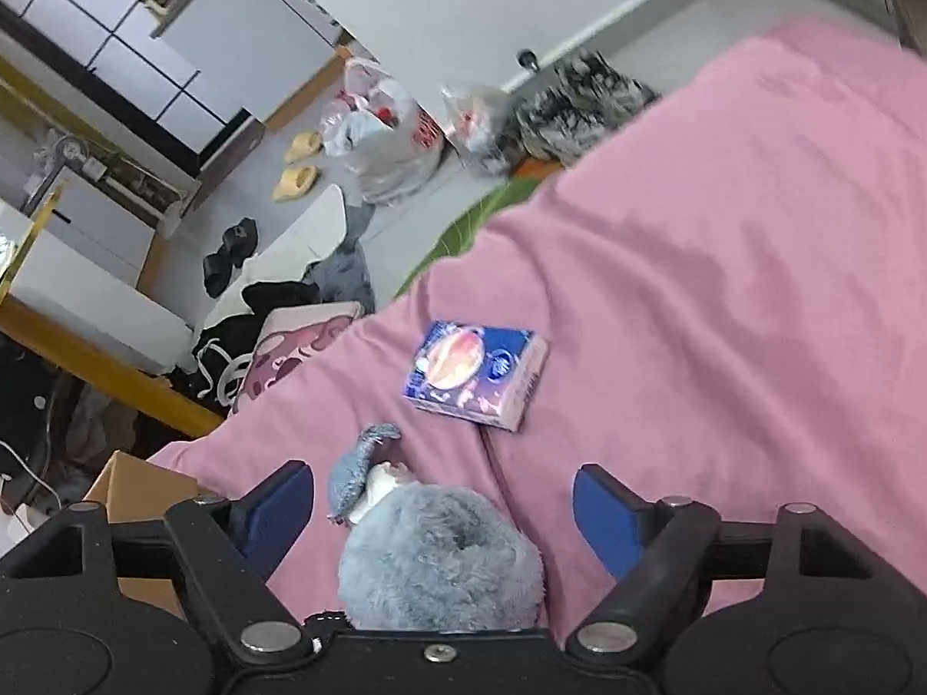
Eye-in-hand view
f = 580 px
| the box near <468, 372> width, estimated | 5 centimetres. |
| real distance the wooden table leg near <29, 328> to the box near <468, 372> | 95 centimetres. |
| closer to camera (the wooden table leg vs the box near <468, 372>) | The box. |
